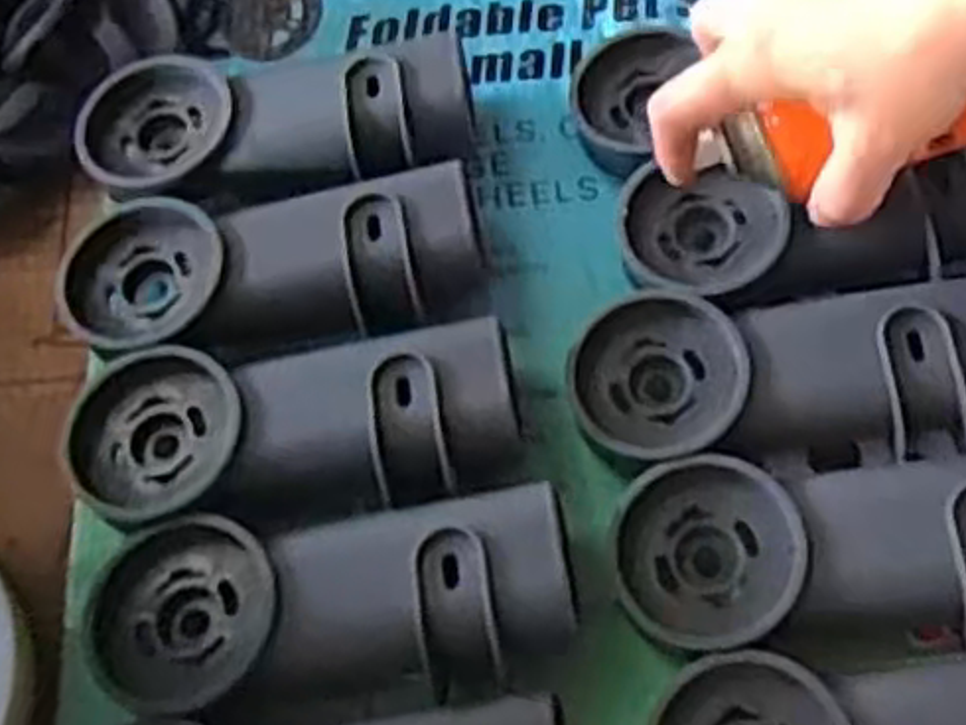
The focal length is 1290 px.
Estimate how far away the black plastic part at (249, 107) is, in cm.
54.4
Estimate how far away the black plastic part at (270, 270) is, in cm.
50.7
